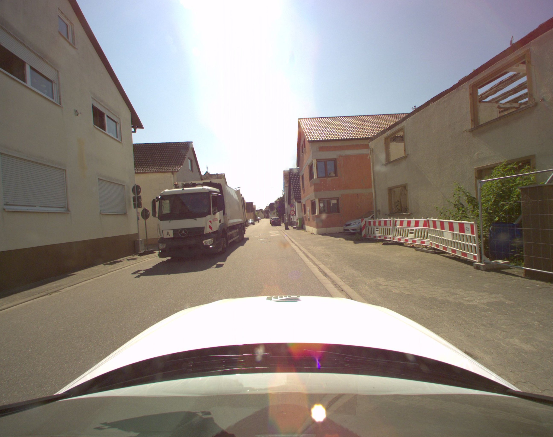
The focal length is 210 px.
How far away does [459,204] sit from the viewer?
22.8 ft

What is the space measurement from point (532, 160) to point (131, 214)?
1579cm

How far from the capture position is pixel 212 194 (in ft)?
29.0

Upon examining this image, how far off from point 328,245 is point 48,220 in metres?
10.5

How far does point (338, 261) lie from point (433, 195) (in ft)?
15.4

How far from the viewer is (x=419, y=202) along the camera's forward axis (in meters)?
8.61

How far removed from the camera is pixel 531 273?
388cm

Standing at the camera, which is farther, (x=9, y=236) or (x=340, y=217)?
(x=340, y=217)

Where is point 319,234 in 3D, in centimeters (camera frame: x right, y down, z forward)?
(290, 129, 1530)

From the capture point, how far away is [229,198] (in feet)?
36.9

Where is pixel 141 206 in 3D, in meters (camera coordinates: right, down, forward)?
(-7.58, -0.57, 11.27)

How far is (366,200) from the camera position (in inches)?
628

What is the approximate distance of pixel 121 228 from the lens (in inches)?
410

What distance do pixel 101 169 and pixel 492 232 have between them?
1412 cm

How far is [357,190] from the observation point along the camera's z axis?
52.1 ft

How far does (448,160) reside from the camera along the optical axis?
23.8 feet

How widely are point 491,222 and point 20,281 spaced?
13.1 meters

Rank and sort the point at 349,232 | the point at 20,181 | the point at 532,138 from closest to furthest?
the point at 532,138 → the point at 20,181 → the point at 349,232

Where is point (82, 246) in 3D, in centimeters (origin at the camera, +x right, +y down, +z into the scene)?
(-760, 110, 795)

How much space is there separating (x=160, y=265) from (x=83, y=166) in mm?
4958

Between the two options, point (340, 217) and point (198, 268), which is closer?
point (198, 268)

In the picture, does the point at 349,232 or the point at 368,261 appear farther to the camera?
the point at 349,232

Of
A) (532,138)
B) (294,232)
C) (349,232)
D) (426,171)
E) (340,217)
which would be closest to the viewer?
(532,138)
